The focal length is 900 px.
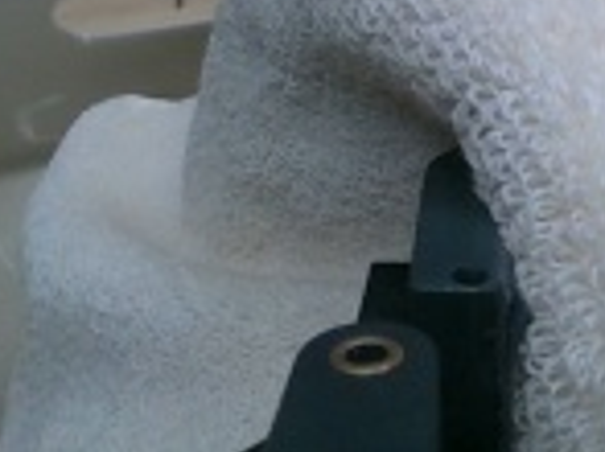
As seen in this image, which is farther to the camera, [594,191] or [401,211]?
[401,211]

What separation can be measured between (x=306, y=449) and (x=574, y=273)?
0.036m

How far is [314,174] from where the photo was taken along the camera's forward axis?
5.32 inches

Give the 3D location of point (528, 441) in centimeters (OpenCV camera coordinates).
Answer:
(2.1, 2.0, 8.3)

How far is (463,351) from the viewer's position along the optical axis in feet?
0.256

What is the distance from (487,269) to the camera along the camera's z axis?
0.080m

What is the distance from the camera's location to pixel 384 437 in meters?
0.062

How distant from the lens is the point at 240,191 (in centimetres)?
14.8

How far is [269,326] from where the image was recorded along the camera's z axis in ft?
0.478

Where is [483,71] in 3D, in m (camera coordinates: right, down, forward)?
(0.019, -0.016, 0.091)

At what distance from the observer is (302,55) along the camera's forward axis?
0.119 metres

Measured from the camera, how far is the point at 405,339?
0.241 ft

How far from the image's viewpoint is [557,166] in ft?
0.285

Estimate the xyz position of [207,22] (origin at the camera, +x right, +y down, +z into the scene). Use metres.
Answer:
(-0.030, -0.067, 0.300)

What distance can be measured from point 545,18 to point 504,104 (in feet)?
0.036

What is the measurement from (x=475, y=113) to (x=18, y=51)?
22.6 centimetres

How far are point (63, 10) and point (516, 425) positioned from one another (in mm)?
238

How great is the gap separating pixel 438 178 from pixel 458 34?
1.6 centimetres

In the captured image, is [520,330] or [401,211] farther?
[401,211]
